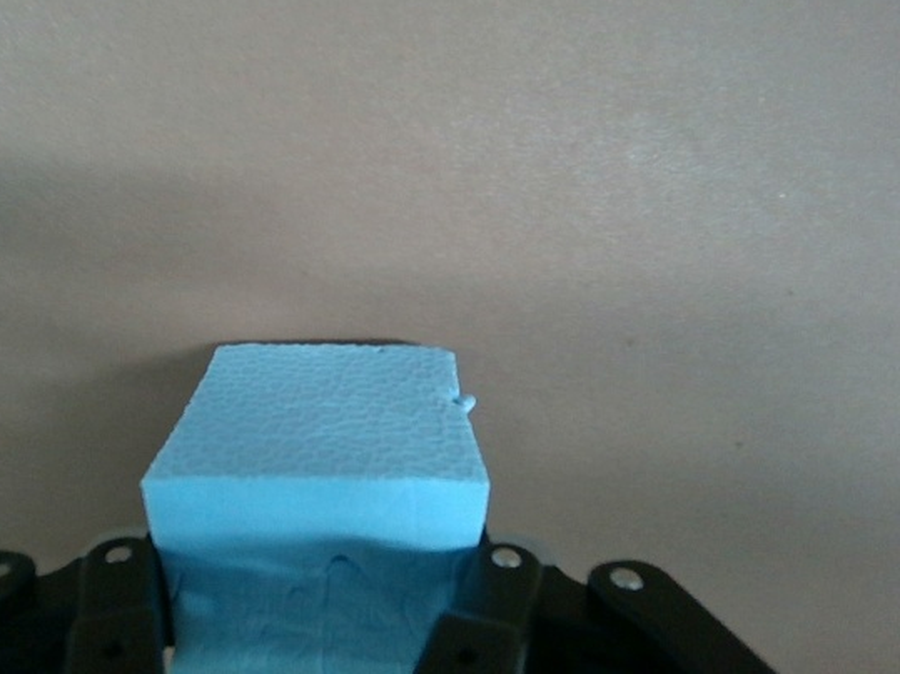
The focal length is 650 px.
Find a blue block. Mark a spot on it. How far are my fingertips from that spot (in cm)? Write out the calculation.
Where the fingertips would meet: pixel (330, 525), depth ~ 16.4 cm
Blue block: pixel (316, 489), depth ~ 11.8 cm
Forward = object depth - fingertip depth = 11.8 - 16.4 = -4.6 cm
Right of the fingertips ~ 0.0 cm
Down from the fingertips ~ -2.4 cm
Total distance = sqrt(forward**2 + right**2 + down**2) = sqrt((-4.6)**2 + 0.0**2 + (-2.4)**2) = 5.2 cm
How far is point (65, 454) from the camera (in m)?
0.164
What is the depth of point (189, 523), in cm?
11.8
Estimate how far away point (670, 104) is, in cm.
16.6
